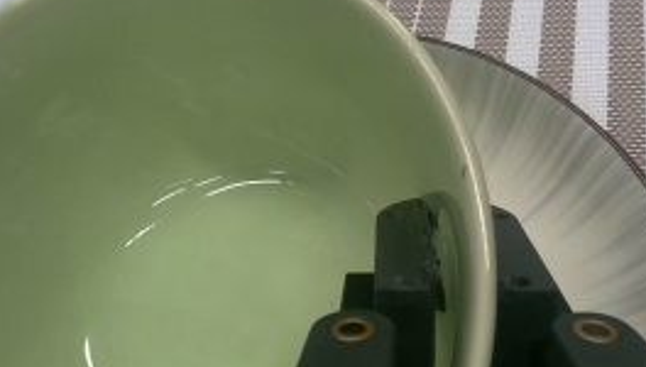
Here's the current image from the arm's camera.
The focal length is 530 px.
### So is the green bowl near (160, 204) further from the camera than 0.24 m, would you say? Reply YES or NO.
NO.

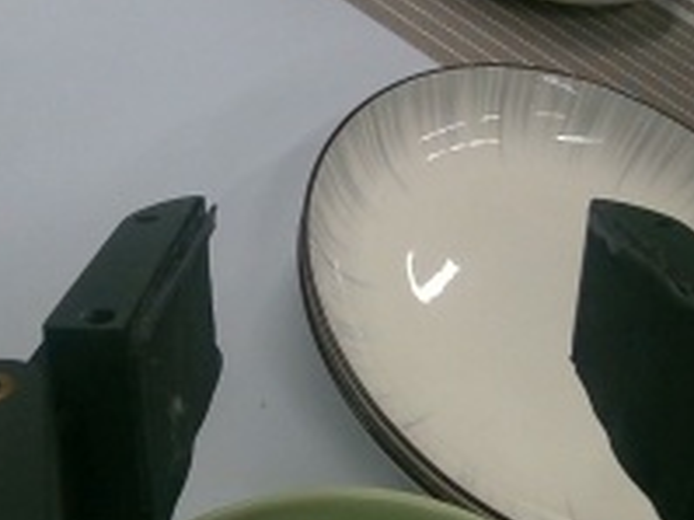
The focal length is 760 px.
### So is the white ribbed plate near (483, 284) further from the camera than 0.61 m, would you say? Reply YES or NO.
NO.

